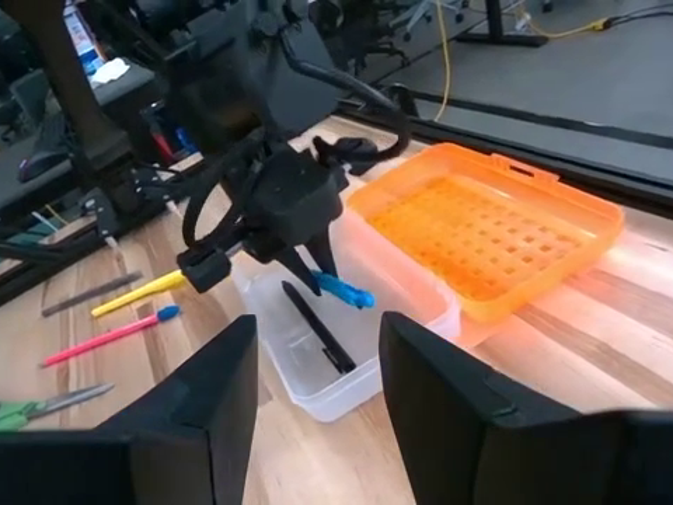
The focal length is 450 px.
**Question:** Considering only up and down in the image, which one takes the gripper away from the black pen at (x=335, y=352)?
**Answer:** up

**Question:** To line up with the blue pen at (x=356, y=296), does the gripper go right or left?
**Answer:** right

**Question:** In this photo, is the black pen at (x=335, y=352) on the right or the left side of the gripper?
**Answer:** right

**Question:** Looking at this image, if the gripper moves 5 inches forward, will the fingertips travel beyond the black pen at (x=335, y=352)?
**Answer:** no

